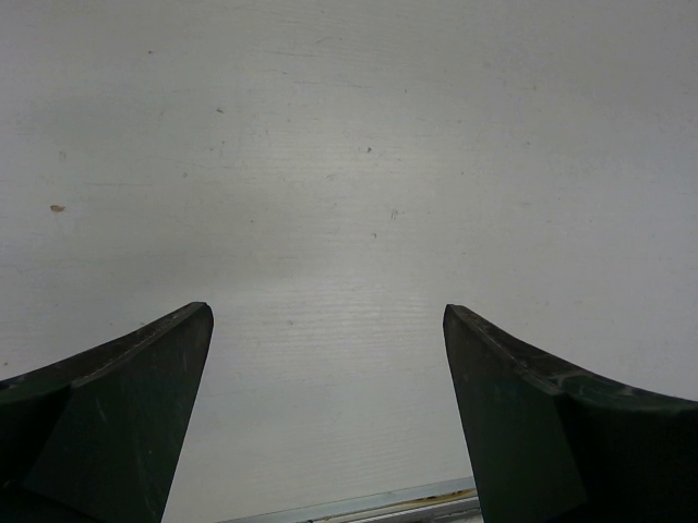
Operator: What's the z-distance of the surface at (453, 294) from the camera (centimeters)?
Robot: roughly 30.5 centimeters
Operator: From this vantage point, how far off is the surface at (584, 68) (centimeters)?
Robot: roughly 31.1 centimeters
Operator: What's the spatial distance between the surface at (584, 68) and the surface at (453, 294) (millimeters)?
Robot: roughly 193 millimeters
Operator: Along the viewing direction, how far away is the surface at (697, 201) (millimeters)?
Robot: roughly 353 millimeters
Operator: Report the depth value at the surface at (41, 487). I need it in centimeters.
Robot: roughly 6.9 centimeters
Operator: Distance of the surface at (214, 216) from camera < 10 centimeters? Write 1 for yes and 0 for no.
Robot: 0
